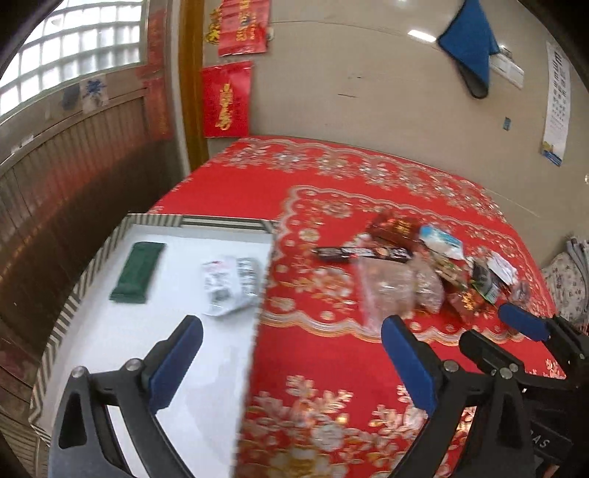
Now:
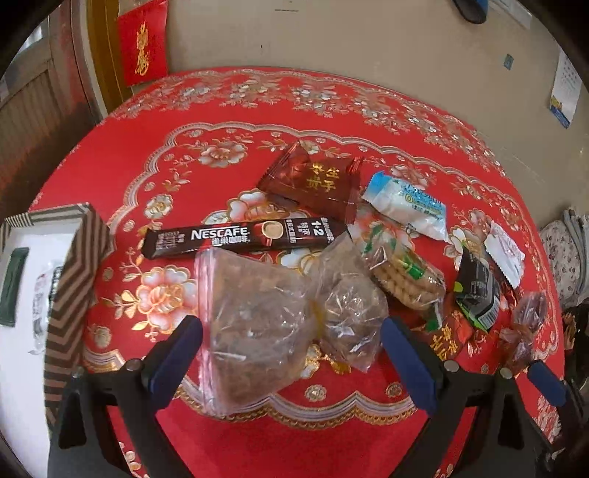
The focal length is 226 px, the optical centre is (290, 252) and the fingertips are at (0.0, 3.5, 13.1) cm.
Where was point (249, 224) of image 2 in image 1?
[371, 248]
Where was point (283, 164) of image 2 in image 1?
[382, 219]
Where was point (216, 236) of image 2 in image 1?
[356, 251]
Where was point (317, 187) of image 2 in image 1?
[401, 232]
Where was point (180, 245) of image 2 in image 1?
[339, 254]
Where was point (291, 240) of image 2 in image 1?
[393, 257]
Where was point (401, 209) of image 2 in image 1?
[439, 244]
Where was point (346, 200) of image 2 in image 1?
[412, 239]
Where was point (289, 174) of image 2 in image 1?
[386, 224]
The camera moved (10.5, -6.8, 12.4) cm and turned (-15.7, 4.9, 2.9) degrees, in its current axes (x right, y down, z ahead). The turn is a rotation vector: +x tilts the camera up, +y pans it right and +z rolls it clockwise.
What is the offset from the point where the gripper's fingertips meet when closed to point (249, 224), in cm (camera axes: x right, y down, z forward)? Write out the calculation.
Match in image 1: (371, 248)
Lens distortion: small
With the camera's turn undone = (371, 248) rotated by (15.7, -4.9, -2.9) degrees = (351, 181)
Shift in x = 351 − 249 = 102 px
Pixels from centre = 351 − 290 = 61 px
Depth = (focal length × move right − pixels from centre × move ahead) ÷ shift = (226 × 10.5 − 61 × 12.4) ÷ 102 = (2373 − 756.4) ÷ 102 = 1616.6 ÷ 102 = 15.8 cm
Right of the camera = (x − centre x) × depth ÷ focal length = (249 − 290) × 15.8 ÷ 226 = -2.9 cm
Down from the camera = (y − centre y) × depth ÷ focal length = (224 − 252) × 15.8 ÷ 226 = -2.0 cm
From the fingertips = (right, down, depth) − fingertips = (-2.9, -2.0, 15.8) − (0.0, 3.5, 13.1) = (-2.9, -5.5, 2.7) cm
Would closing now pinch that exact spot? no
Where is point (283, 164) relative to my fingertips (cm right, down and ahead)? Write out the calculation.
Match in image 1: (382, 219)
Lens distortion: too large to triangulate
Estimated depth ≈ 15.8 cm
Right of the camera ≈ -0.5 cm
Down from the camera ≈ -6.5 cm
From the fingertips = (right, down, depth) − fingertips = (-0.5, -6.5, 15.8) − (0.0, 3.5, 13.1) = (-0.5, -10.0, 2.7) cm
Would closing now pinch that exact spot? no
